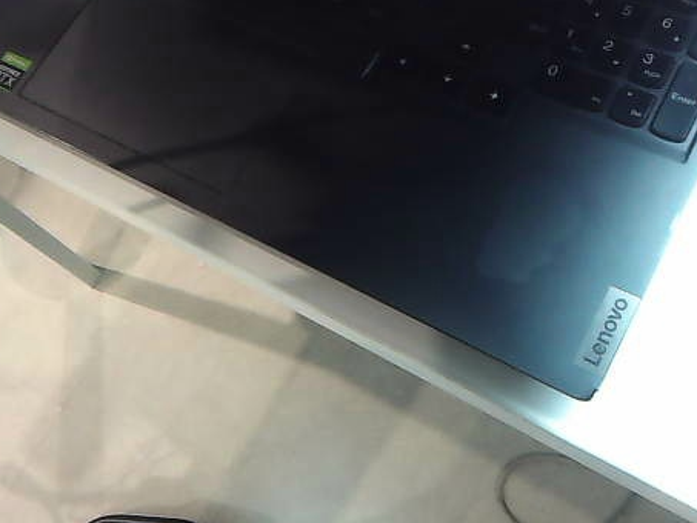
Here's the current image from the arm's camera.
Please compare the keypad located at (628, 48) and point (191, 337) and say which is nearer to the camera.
The keypad located at (628, 48), it seems.
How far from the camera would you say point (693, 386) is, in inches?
Depth: 9.8 inches.
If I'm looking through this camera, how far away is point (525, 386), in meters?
Roughly 0.257 meters.
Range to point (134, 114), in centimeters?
It's 30.8 centimeters away.
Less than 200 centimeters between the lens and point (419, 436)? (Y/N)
Y.
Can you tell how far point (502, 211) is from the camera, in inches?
Somewhere near 10.4 inches.
